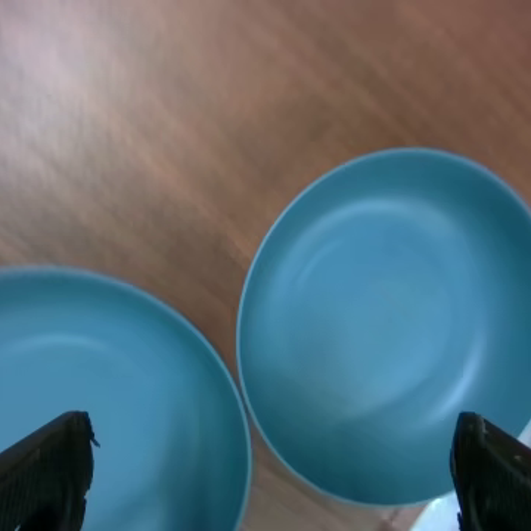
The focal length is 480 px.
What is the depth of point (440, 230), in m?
0.304
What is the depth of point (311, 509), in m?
0.305
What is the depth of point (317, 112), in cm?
28.9
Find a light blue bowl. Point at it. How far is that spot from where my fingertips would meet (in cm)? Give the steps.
Where the fingertips would meet: at (271, 436), depth ≈ 9.5 cm
Light blue bowl: at (400, 316), depth ≈ 30.8 cm
Forward = object depth - fingertip depth = 30.8 - 9.5 = 21.3 cm
Right of the fingertips ≈ 8.1 cm
Down from the fingertips ≈ -0.2 cm
Total distance = sqrt(forward^2 + right^2 + down^2) = sqrt(21.3^2 + 8.1^2 + (-0.2)^2) = 22.8 cm
